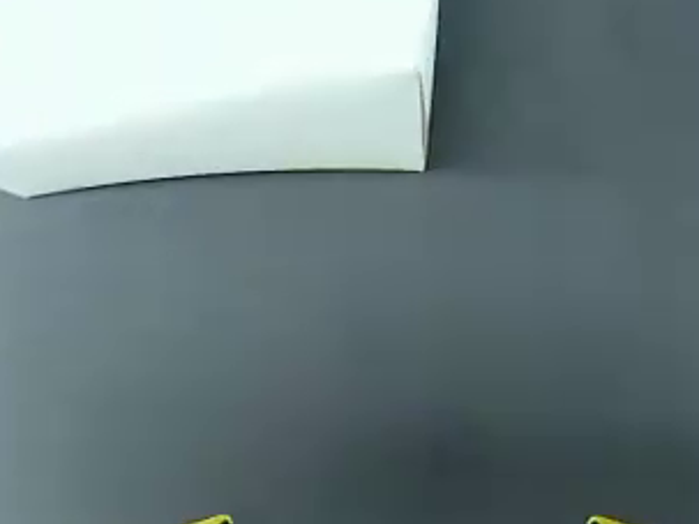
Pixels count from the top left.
Q: I need to know if the spot at 598,49 is closer than 15 cm to the camera.
A. Yes
B. No
A: B. No
Q: Which object has the greater depth, the spot at 116,375 or the spot at 236,146?
A. the spot at 236,146
B. the spot at 116,375
A: B. the spot at 116,375
Q: Which is closest to the camera between the spot at 494,181 and the spot at 38,296?
A. the spot at 494,181
B. the spot at 38,296
A: A. the spot at 494,181
Q: Less than 20 cm between the lens and the spot at 146,155?
A. Yes
B. No
A: B. No
Q: Could you check if the spot at 134,435 is closer to the camera than 53 cm?
A. Yes
B. No
A: A. Yes
